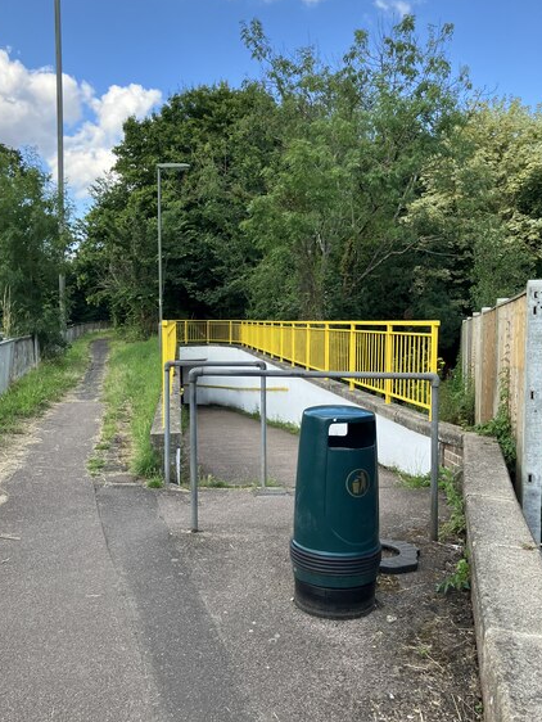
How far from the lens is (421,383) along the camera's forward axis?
7894mm

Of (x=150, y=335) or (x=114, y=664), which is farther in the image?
(x=150, y=335)

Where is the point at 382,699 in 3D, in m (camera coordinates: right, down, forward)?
(0.45, 1.38, 2.66)

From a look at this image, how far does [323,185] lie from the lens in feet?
62.4

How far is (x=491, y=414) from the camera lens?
6179mm

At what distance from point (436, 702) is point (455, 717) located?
0.37 ft

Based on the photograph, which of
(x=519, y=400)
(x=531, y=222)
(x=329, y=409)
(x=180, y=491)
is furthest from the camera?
(x=531, y=222)

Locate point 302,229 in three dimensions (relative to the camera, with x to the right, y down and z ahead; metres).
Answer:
(0.95, -3.99, 19.82)

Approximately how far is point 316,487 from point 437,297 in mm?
23803

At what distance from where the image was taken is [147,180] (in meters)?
37.7

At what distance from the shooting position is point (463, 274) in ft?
87.4

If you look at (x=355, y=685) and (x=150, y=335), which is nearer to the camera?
(x=355, y=685)

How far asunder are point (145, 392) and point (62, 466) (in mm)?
5848

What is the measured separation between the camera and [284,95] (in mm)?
23691

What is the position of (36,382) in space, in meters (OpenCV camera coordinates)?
(-4.94, 0.45, 13.79)

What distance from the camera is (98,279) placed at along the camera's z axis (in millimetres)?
37083

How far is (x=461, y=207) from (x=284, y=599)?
69.8 feet

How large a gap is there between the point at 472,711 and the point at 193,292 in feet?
103

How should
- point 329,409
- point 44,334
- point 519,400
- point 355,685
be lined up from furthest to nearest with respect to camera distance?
point 44,334
point 519,400
point 329,409
point 355,685

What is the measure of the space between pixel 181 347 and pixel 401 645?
74.3ft

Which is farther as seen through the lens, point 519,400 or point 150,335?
point 150,335

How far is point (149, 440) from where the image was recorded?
22.6 feet

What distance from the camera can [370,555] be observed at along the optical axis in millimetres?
3339
